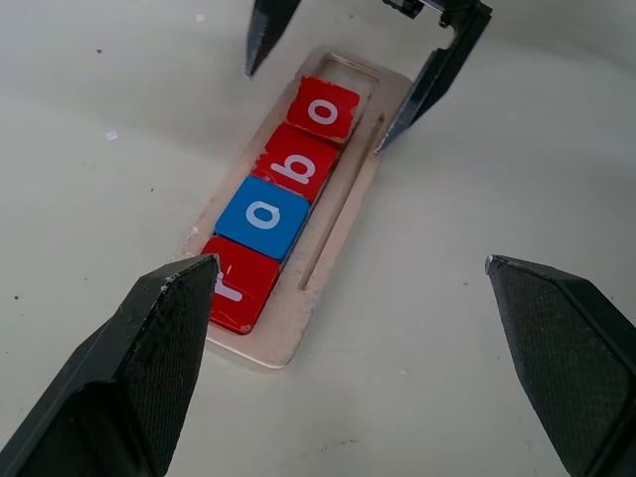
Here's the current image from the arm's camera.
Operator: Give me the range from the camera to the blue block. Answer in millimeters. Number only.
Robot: 165
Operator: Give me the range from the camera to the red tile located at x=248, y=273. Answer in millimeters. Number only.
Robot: 155
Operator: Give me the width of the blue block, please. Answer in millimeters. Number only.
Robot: 32
